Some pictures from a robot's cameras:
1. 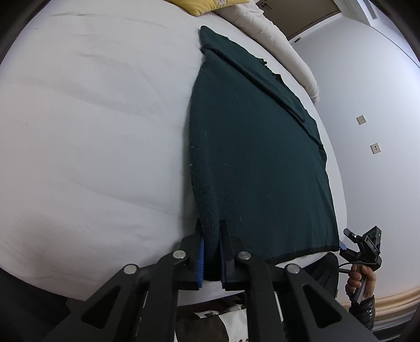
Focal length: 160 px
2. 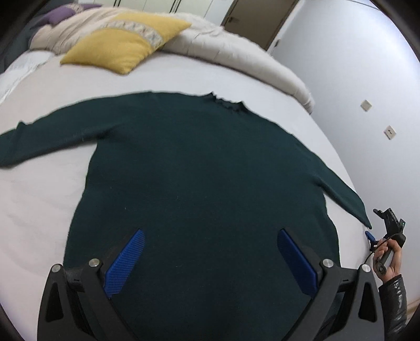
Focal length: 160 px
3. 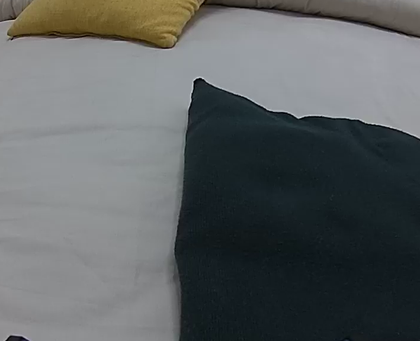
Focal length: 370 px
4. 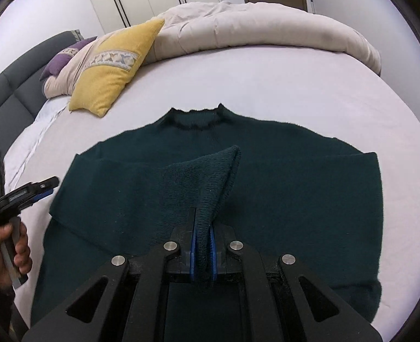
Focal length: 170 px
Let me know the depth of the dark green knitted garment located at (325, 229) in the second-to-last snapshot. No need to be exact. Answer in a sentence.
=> The dark green knitted garment located at (325, 229) in the second-to-last snapshot sits 22 cm from the camera.
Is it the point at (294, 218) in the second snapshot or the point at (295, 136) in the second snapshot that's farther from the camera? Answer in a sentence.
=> Ranking the point at (294, 218) in the second snapshot and the point at (295, 136) in the second snapshot by depth, the farther comes out as the point at (295, 136) in the second snapshot.
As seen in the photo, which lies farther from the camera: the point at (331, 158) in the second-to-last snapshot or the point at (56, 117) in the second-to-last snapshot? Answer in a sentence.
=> Looking at the point at (331, 158) in the second-to-last snapshot and the point at (56, 117) in the second-to-last snapshot, the one further back is the point at (56, 117) in the second-to-last snapshot.
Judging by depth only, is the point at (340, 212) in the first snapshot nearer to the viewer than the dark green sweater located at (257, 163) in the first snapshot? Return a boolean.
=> false
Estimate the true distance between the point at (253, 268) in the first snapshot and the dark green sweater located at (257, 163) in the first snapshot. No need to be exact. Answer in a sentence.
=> From the point at (253, 268) in the first snapshot to the dark green sweater located at (257, 163) in the first snapshot it is 14 cm.
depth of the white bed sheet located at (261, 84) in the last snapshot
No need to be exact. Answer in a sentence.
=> The white bed sheet located at (261, 84) in the last snapshot sits 31 cm from the camera.
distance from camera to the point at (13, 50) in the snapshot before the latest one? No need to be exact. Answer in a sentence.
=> The distance from the camera to the point at (13, 50) in the snapshot before the latest one is 64 cm.
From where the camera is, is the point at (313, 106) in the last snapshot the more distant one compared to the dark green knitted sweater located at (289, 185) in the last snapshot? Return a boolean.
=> true
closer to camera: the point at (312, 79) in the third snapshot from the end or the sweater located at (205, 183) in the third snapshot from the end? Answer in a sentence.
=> The nearer to the camera, of the point at (312, 79) in the third snapshot from the end and the sweater located at (205, 183) in the third snapshot from the end, is the sweater located at (205, 183) in the third snapshot from the end.
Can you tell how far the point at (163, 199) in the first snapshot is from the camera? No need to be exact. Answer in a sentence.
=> The image puts the point at (163, 199) in the first snapshot at a depth of 11 cm.
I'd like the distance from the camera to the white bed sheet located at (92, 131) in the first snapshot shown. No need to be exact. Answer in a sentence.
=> The white bed sheet located at (92, 131) in the first snapshot shown is at a depth of 9 cm.
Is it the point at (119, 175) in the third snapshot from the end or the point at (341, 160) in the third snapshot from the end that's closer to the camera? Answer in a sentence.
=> In the depth comparison of the point at (119, 175) in the third snapshot from the end and the point at (341, 160) in the third snapshot from the end, the closer one is the point at (119, 175) in the third snapshot from the end.
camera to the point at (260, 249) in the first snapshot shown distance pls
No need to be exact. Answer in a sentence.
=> From the lens, the point at (260, 249) in the first snapshot shown is about 14 cm away.
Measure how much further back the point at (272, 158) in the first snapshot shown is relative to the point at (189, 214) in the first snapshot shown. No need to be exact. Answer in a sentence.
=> Measured from the camera, the point at (272, 158) in the first snapshot shown sits behind the point at (189, 214) in the first snapshot shown by 9 cm.
